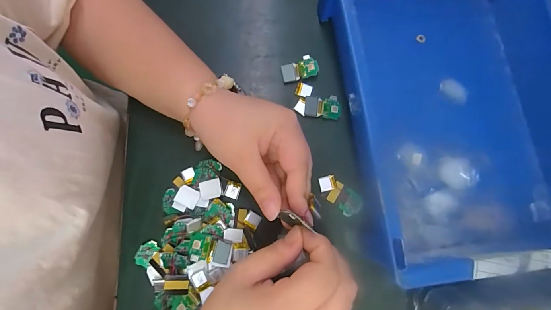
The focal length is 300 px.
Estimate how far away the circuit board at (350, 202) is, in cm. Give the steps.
Opposite edges: (350, 188), (350, 217)
Real size ≈ 2.9 cm
Size in pixels = 217 - 188 = 29 px
Distance from the camera = focal length × real size / size in pixels = 300 × 2.9 / 29 = 30.0 cm
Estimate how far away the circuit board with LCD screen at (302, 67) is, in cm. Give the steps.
Opposite edges: (281, 73), (318, 64)
Real size ≈ 4.1 cm
Size in pixels = √((318 - 281)² + (73 - 64)²) = 38 px
Distance from the camera = focal length × real size / size in pixels = 300 × 4.1 / 38 = 32.4 cm
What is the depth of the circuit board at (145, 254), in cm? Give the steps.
Opposite edges: (154, 240), (137, 265)
Real size ≈ 2.9 cm
Size in pixels = √((154 - 137)² + (265 - 240)²) = 30 px
Distance from the camera = focal length × real size / size in pixels = 300 × 2.9 / 30 = 29.0 cm
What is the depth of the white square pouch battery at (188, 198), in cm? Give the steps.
Opposite edges: (177, 191), (197, 202)
Real size ≈ 2.3 cm
Size in pixels = √((197 - 177)² + (202 - 191)²) = 23 px
Distance from the camera = focal length × real size / size in pixels = 300 × 2.3 / 23 = 30.0 cm
